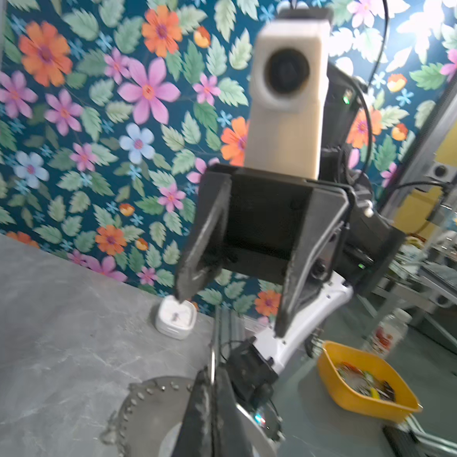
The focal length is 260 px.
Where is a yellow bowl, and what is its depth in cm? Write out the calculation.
Pixel: (398, 410)
Opposite edges: (318, 369), (417, 399)
Size in pixels = √((417 - 318)² + (399 - 369)²) = 103 px
Real size ≈ 26.5 cm
Depth = focal length · real size / size in pixels = 260 · 26.5 / 103 = 66.9 cm
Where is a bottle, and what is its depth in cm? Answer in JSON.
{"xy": [382, 340], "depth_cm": 80.7}
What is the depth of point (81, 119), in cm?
65.3
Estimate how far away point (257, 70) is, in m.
0.144
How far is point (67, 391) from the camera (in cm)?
43.0
